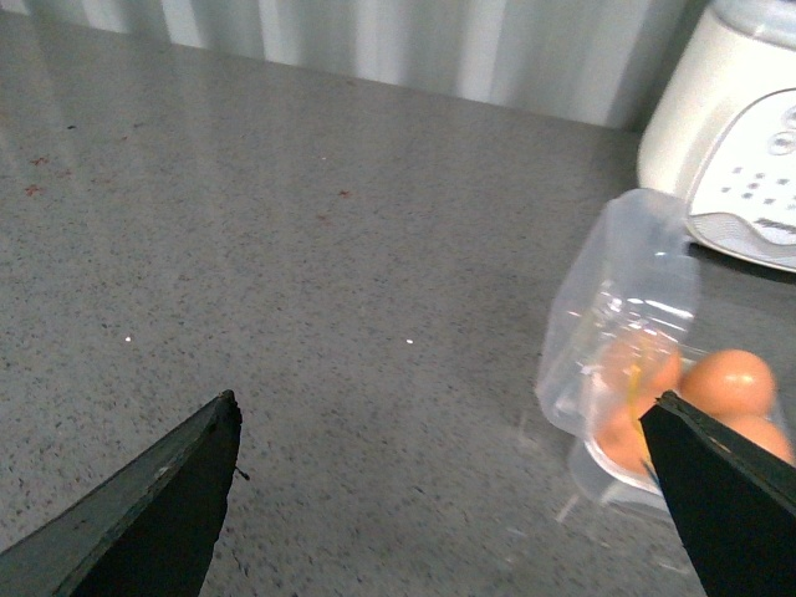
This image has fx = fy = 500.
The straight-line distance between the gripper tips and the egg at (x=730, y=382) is 22.7 cm.
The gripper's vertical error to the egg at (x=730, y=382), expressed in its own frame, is 9.4 cm down.
